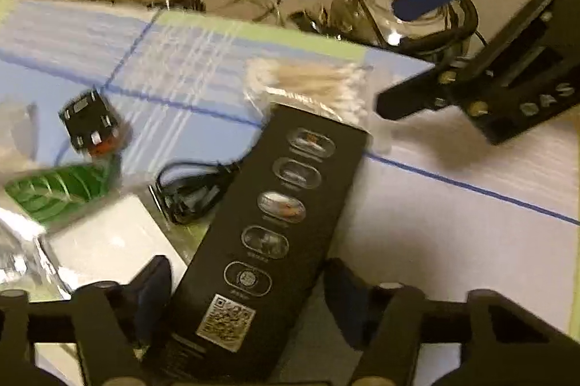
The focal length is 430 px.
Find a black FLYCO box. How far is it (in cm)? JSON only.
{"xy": [237, 302], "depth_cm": 13.7}
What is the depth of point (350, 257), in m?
0.225
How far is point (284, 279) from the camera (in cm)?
14.2
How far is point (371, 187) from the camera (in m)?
0.245
